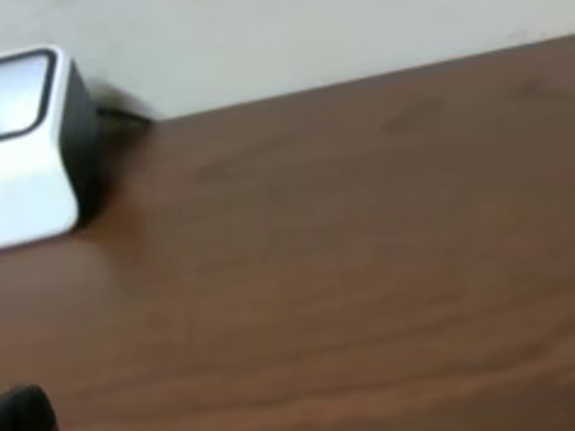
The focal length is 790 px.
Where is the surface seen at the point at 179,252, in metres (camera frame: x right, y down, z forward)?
(-0.056, 0.019, 0.458)

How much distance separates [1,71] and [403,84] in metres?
0.260

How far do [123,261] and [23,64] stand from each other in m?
0.160

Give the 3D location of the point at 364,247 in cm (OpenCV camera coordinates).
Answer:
(4.1, 1.6, 40.9)

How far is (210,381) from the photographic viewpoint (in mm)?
361

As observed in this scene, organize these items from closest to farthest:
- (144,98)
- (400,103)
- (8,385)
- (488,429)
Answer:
(488,429) → (8,385) → (400,103) → (144,98)

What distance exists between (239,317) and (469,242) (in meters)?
0.116

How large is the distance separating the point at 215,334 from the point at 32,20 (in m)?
0.308

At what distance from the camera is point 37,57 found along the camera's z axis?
21.20 inches

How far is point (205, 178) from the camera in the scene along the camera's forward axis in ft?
1.709

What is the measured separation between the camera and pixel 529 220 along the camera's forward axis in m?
0.384

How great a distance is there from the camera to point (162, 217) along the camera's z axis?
1.624 feet

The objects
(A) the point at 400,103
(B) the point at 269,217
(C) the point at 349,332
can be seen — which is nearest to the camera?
(C) the point at 349,332

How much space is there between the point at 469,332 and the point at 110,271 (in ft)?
0.703

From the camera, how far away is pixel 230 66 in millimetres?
588

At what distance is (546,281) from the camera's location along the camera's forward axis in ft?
1.129

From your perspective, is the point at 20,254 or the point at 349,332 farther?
the point at 20,254

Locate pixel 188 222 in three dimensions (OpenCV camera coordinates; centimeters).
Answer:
(-5.4, 0.4, 48.3)

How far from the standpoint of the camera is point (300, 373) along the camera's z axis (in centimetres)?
34.7

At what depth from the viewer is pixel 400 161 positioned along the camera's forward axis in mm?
469

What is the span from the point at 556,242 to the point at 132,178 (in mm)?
295

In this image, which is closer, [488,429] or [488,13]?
[488,429]

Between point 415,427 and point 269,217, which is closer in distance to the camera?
point 415,427
